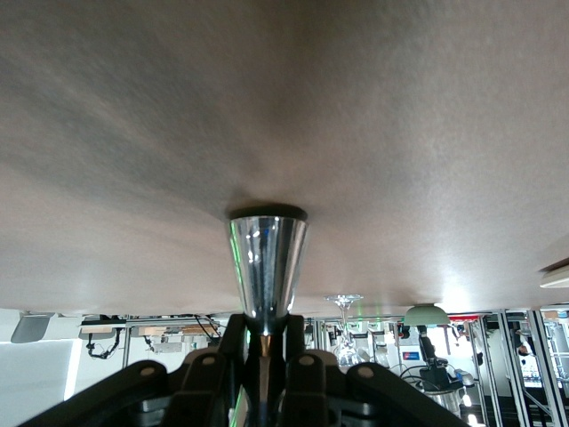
Locate the shiny conical metal cup with one point.
(267, 267)

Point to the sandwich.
I'd need a view that shows the sandwich, and this one doesn't.

What depth would a depth sensor at the camera report for the surface at (36, 218)?
It's 15.0 cm away.

